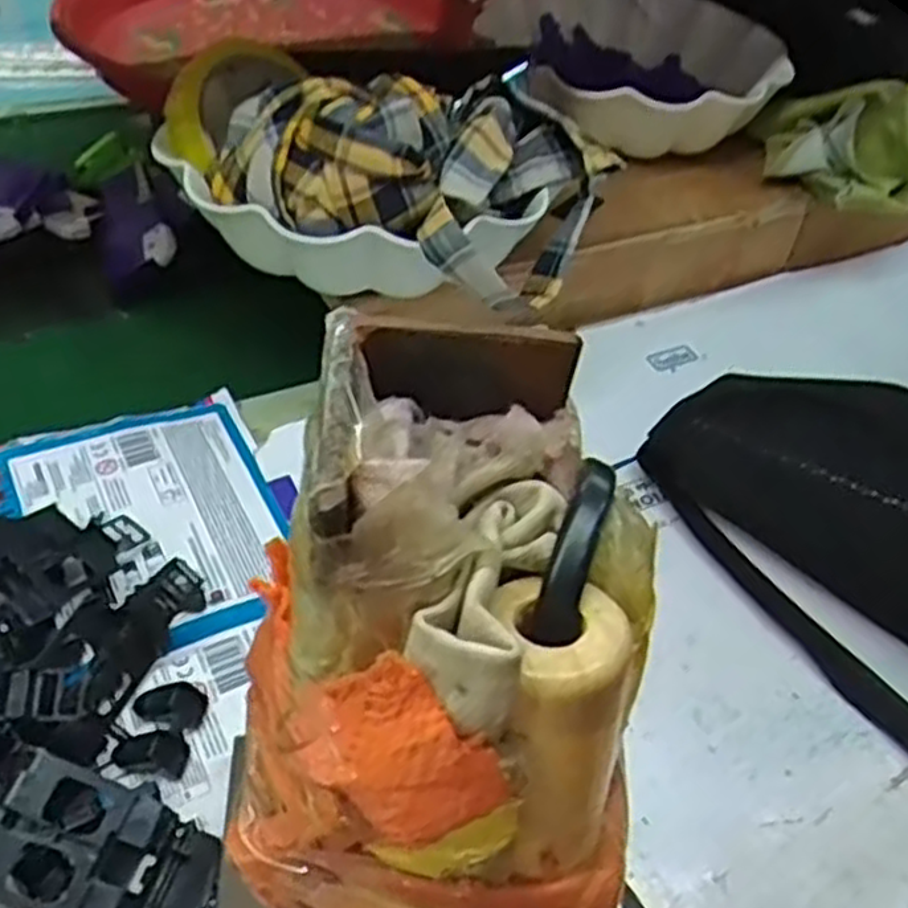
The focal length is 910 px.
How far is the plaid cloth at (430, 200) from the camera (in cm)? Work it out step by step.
Opposite edges: (234, 108), (581, 235)
Real span ~ 19.2 cm
Span in pixels = sqrt((581 - 234)**2 + (235 - 108)**2) = 370 px
Depth = focal length * real span / span in pixels = 910 * 19.2 / 370 = 47.2 cm
